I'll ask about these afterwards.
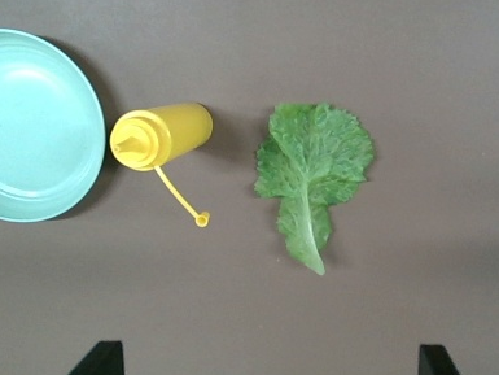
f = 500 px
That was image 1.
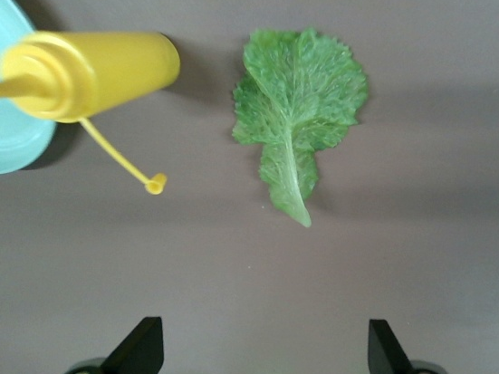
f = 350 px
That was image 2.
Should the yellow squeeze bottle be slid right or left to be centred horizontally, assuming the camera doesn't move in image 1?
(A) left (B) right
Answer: B
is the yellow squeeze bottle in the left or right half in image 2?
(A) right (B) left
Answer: B
